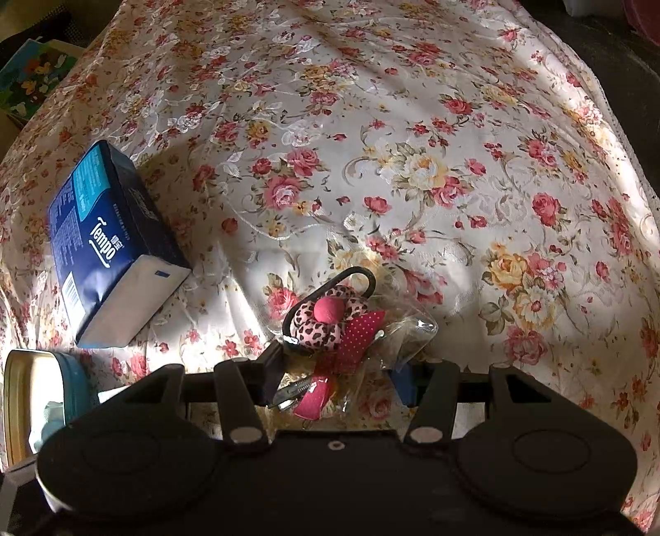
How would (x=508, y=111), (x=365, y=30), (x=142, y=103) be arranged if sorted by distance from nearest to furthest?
1. (x=508, y=111)
2. (x=365, y=30)
3. (x=142, y=103)

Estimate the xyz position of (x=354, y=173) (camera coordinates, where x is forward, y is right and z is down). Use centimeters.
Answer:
(20.6, 1.1, -6.8)

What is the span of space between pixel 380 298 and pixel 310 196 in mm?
88

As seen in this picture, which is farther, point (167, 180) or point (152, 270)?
point (167, 180)

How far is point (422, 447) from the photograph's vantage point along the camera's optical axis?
53 mm

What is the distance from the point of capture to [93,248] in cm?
16.1

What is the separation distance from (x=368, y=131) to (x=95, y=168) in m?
0.225

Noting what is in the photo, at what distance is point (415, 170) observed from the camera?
0.196 m

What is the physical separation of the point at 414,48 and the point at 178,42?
334mm

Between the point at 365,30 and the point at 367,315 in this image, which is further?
the point at 365,30

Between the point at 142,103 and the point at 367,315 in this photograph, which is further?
the point at 142,103

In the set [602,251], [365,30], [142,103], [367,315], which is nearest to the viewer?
[367,315]

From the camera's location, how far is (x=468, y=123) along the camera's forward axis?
204 mm

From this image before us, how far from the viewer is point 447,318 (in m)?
0.158

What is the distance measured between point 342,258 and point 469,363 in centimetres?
9.6

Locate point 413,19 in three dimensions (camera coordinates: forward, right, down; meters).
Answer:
(0.273, 0.092, -0.308)

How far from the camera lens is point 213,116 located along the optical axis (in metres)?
0.258

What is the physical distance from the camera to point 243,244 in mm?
204

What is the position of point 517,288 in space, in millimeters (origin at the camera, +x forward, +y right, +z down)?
(155, 102, 9)

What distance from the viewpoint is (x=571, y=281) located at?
5.85 inches

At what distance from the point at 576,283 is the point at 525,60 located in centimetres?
27.8

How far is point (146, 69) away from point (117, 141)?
0.140m

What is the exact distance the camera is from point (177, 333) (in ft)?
0.656
